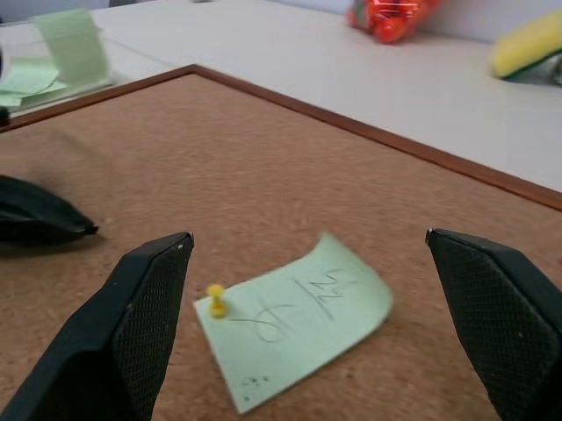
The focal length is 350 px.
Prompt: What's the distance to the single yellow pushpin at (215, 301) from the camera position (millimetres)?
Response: 140 millimetres.

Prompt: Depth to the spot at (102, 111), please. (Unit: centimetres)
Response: It's roughly 29.4 centimetres from the lens.

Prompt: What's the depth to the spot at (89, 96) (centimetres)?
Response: Depth: 31.2 centimetres.

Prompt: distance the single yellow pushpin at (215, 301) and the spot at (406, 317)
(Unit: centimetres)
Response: roughly 7.9 centimetres

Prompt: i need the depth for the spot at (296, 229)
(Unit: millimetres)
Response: I'd say 183 millimetres.

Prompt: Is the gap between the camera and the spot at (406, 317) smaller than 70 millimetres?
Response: no

